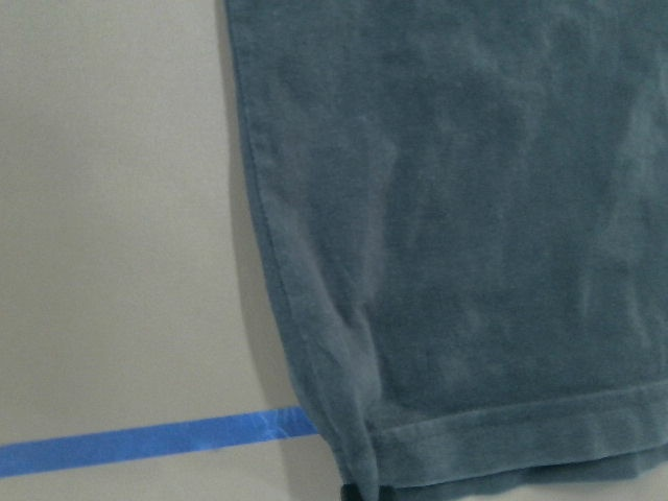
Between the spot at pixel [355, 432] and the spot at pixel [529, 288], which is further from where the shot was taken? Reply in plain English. Between the spot at pixel [529, 288] and the spot at pixel [355, 432], the one lying at greater depth is the spot at pixel [529, 288].
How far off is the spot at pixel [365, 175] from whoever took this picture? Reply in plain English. The distance between the lens and the spot at pixel [365, 175] is 17.2 centimetres.
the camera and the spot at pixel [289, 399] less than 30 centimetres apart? Yep
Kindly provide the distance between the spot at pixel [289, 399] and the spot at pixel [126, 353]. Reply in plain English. The Euclidean distance from the spot at pixel [289, 399] to the spot at pixel [126, 353] measures 5.5 centimetres.
